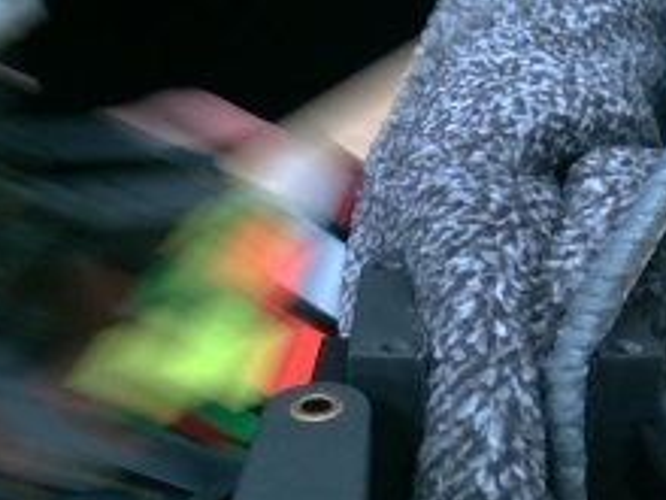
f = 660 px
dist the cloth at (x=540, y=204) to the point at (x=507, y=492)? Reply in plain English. The cloth at (x=540, y=204) and the point at (x=507, y=492) are 1.5 inches apart.
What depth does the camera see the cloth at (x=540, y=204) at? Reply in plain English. The z-distance from the camera to the cloth at (x=540, y=204) is 3.5 inches.
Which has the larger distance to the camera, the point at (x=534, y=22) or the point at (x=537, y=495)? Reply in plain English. In this photo, of the point at (x=534, y=22) and the point at (x=537, y=495), the more distant one is the point at (x=534, y=22).
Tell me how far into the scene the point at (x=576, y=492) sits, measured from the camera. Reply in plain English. From the viewpoint of this photo, the point at (x=576, y=492) is 3.0 inches away.
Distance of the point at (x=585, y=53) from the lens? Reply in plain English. Along the camera's viewing axis, the point at (x=585, y=53) is 4.1 inches out.
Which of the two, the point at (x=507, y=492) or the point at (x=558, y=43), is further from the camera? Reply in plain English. When the point at (x=507, y=492) and the point at (x=558, y=43) are compared by camera distance, the farther is the point at (x=558, y=43).
